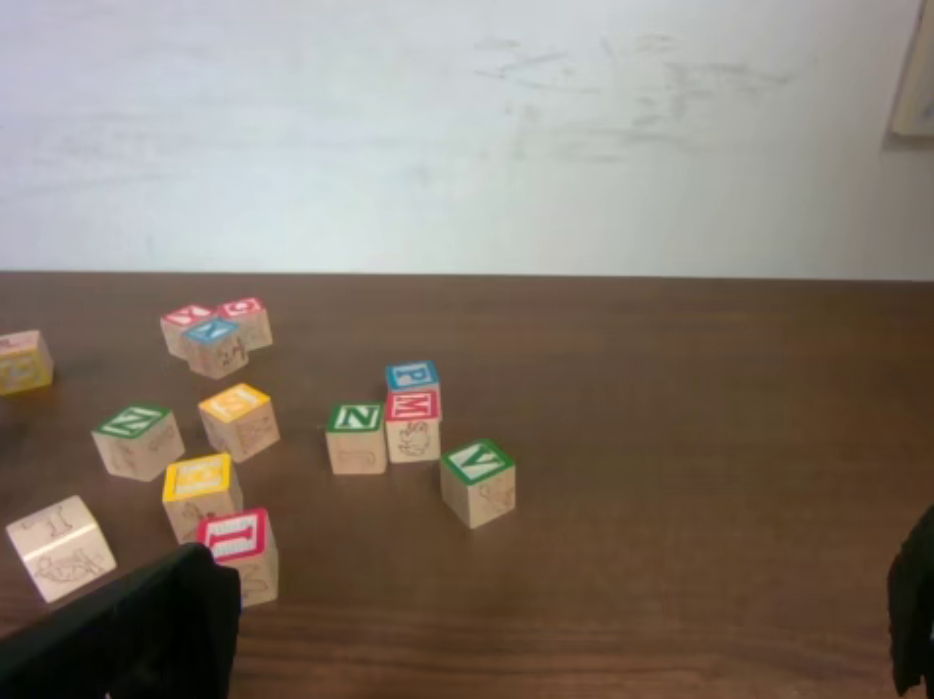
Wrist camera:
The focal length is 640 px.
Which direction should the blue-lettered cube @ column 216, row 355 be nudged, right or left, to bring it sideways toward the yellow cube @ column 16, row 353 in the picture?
Left
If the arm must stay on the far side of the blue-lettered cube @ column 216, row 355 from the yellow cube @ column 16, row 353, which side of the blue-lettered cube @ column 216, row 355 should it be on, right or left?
Right
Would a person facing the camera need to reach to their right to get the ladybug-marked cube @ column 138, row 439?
Yes
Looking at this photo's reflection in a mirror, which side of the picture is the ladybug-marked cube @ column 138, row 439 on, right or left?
Right
